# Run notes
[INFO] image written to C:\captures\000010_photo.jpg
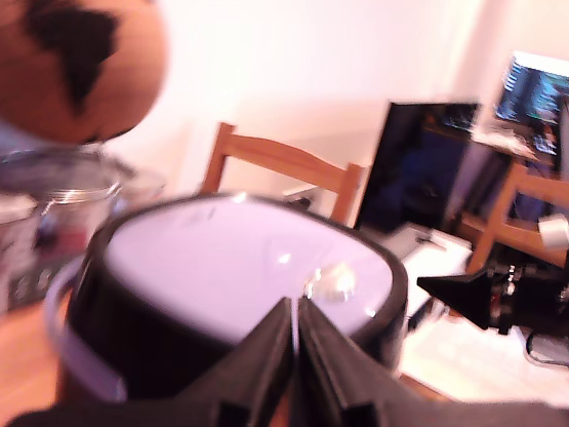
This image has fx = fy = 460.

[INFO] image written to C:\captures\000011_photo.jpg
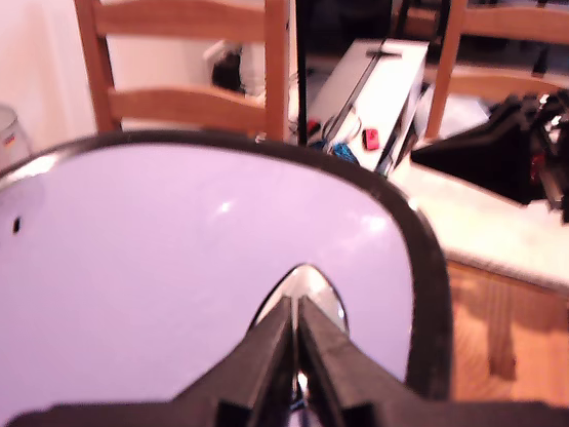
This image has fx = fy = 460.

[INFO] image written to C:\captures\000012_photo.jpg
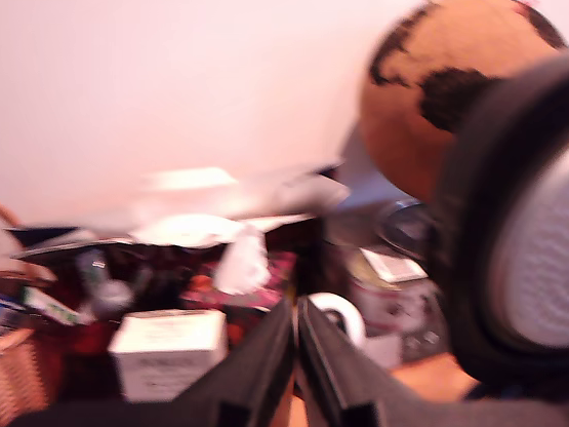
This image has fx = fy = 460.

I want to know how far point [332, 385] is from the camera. ~8.4 cm
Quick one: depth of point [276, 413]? ~9.7 cm
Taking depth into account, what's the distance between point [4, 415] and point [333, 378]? ~50.6 cm
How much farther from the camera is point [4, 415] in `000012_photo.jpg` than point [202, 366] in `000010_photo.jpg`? 18.4 cm
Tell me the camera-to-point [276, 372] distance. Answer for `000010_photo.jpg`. ~9.5 cm
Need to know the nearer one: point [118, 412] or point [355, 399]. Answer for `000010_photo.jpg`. point [118, 412]
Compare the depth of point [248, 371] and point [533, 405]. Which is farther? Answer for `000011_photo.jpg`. point [248, 371]
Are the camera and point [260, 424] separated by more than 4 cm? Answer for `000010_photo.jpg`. yes
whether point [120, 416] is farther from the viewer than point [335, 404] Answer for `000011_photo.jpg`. no
